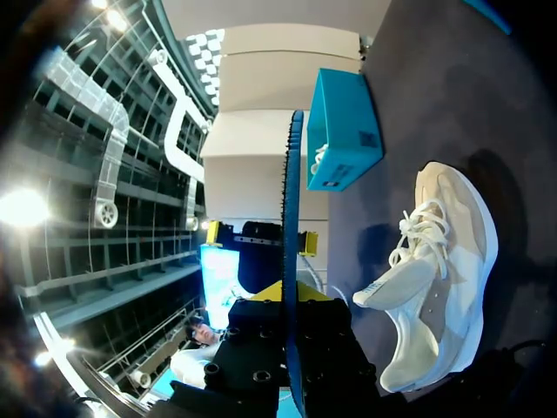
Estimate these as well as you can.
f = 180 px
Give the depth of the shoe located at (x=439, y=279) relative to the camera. About 0.11 m
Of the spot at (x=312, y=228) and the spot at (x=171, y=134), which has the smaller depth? The spot at (x=312, y=228)
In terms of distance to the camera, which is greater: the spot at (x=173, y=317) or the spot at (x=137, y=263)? The spot at (x=173, y=317)
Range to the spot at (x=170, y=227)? About 5.61 m
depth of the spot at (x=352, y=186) About 0.61 m
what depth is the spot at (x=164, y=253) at About 5.38 m
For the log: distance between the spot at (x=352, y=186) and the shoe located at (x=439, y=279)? About 0.52 m
